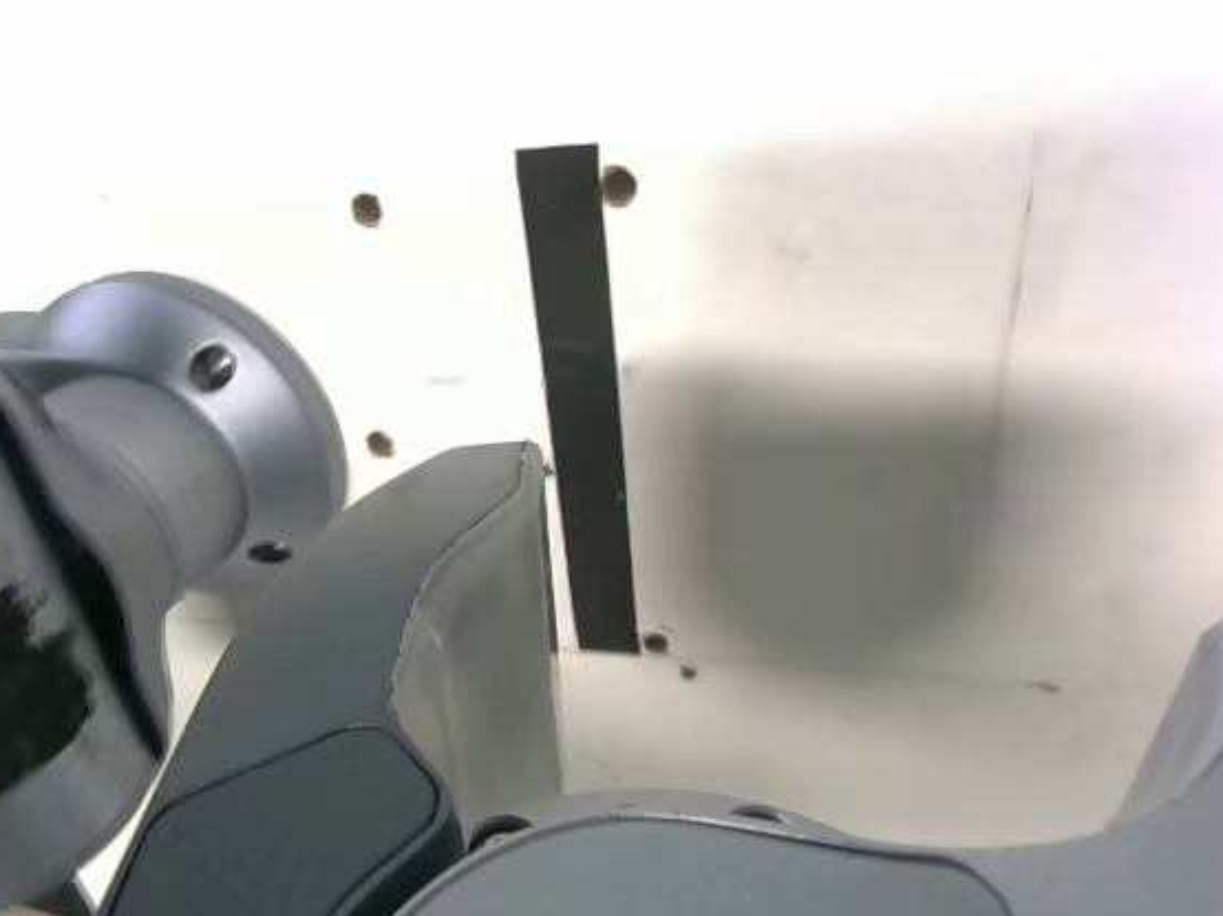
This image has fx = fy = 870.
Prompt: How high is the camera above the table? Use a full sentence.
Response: The lens's height over the table is 21.1 cm.

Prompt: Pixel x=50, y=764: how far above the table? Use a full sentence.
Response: Relative to the table, the height of pixel x=50, y=764 is 11.1 cm.

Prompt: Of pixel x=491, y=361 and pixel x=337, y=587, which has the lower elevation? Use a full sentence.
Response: Of pixel x=491, y=361 and pixel x=337, y=587, pixel x=491, y=361 is lower.

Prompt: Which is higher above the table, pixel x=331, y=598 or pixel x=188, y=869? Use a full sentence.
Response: The one that's higher is pixel x=188, y=869.

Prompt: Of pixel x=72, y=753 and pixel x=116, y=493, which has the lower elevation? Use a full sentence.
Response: Of pixel x=72, y=753 and pixel x=116, y=493, pixel x=116, y=493 is lower.

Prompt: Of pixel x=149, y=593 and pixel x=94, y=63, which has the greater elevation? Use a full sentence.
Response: The one that's higher is pixel x=149, y=593.

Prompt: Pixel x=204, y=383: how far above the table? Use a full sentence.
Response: Measured up from the table, pixel x=204, y=383 is at 1.8 cm.

